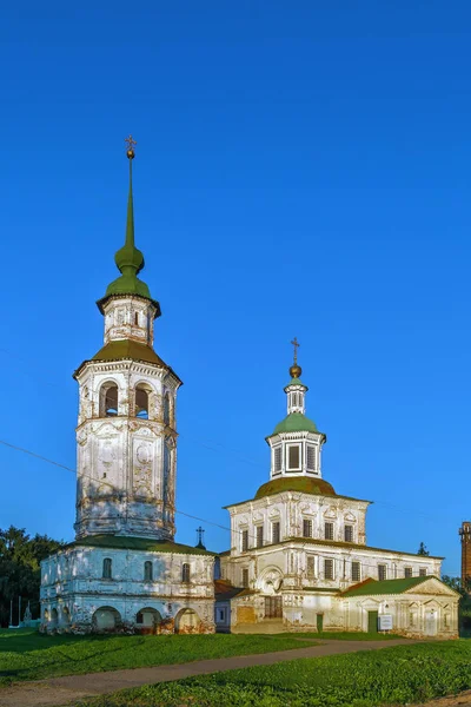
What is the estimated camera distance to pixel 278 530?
53781 millimetres

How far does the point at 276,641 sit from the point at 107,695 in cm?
1777

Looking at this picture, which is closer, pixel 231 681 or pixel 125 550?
pixel 231 681

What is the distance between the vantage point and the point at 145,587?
143 feet

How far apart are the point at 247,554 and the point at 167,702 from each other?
38729 mm

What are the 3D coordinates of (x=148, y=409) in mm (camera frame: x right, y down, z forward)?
(-5233, 3382, 49000)

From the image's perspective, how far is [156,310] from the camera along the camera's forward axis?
2096 inches

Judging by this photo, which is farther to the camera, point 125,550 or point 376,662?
point 125,550

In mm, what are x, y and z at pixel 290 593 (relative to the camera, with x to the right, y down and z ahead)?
(3300, 14443, 48844)

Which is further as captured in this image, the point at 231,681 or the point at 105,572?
the point at 105,572

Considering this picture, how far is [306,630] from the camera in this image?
48125 millimetres

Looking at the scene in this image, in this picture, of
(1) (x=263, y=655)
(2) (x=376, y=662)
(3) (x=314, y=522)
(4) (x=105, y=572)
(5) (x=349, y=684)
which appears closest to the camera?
(5) (x=349, y=684)

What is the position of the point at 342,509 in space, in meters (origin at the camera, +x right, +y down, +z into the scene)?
(7.21, 10.56, 54.84)

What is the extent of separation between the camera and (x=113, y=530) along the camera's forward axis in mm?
45844

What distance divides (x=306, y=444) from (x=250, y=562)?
919 centimetres

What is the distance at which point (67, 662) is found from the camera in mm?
25438

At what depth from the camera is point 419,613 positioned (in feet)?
153

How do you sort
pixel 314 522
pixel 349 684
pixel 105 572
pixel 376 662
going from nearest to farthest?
pixel 349 684, pixel 376 662, pixel 105 572, pixel 314 522

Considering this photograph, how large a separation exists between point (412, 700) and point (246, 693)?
152 inches

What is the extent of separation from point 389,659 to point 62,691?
1116 cm

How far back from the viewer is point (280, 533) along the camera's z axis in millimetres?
53281

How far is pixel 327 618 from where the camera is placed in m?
49.7

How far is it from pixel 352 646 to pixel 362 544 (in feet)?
70.7
